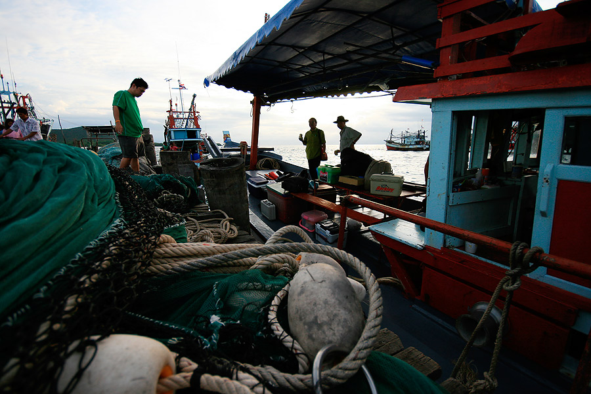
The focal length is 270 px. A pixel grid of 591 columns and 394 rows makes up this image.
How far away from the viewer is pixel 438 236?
3.24 metres

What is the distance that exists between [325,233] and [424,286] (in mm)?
2097

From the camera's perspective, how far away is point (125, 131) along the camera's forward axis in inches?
178

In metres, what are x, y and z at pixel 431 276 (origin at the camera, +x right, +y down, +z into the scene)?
(1.70, 1.00, 3.32)

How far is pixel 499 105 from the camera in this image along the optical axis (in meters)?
2.62

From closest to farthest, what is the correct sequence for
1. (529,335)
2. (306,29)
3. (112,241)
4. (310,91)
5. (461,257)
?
(112,241), (529,335), (461,257), (306,29), (310,91)

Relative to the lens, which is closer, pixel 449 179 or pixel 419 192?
pixel 449 179

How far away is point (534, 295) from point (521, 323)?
13.3 inches

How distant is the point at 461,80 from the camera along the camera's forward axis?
280 centimetres

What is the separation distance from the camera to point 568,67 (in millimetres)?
2098

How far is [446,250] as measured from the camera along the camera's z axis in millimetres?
3209

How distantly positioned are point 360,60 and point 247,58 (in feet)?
9.39

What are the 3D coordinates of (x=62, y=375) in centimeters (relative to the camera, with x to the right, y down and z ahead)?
(-52, 40, 59)

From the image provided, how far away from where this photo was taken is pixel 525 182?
380 cm

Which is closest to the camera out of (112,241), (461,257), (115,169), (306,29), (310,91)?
(112,241)

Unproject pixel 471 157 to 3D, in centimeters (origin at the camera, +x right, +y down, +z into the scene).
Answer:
(256, -57, 385)

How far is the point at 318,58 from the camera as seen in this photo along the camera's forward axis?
6.97 metres

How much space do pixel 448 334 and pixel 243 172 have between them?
3037 mm

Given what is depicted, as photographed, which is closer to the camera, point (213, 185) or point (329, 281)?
point (329, 281)

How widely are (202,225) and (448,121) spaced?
2.99 m

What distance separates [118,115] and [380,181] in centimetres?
484

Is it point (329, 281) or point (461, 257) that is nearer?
point (329, 281)

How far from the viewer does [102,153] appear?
311 inches
